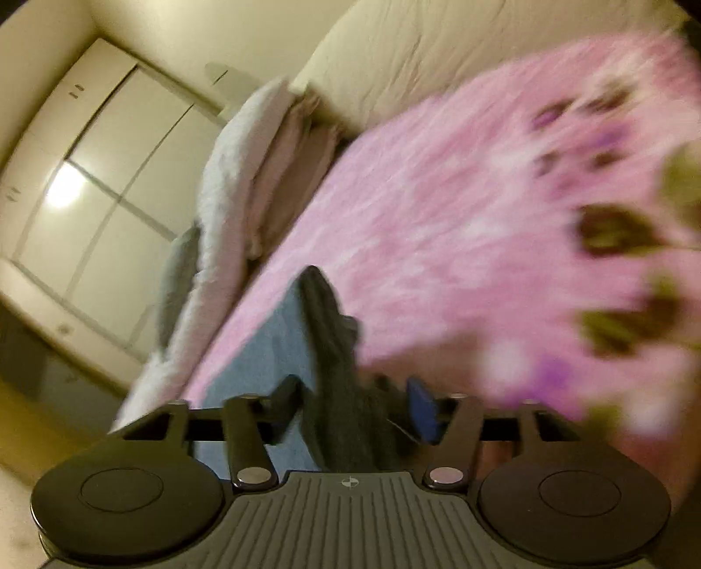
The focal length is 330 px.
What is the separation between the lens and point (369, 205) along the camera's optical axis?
497 mm

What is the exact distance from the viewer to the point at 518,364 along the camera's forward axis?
166 millimetres

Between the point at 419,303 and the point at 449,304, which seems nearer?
the point at 449,304

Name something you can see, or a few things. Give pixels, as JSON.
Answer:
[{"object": "dark grey garment", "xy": [338, 350]}]

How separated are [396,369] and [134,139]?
2415mm

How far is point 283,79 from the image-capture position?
2.449 ft

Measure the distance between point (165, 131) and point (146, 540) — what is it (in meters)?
2.47

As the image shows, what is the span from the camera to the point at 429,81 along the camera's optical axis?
0.50 meters

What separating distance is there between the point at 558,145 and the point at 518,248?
109 millimetres

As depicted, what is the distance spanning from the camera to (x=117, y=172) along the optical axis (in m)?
1.71

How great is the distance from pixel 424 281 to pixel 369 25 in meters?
0.56

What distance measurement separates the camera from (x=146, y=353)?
2.05m

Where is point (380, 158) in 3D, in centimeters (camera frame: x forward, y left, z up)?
(58.0, -5.7, 27.8)

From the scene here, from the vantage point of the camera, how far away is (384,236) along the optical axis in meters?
0.40

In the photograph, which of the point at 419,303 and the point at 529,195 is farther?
the point at 419,303

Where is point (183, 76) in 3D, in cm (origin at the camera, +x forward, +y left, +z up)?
(157.7, 110.6, 151.6)

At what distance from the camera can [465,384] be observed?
18.9 centimetres
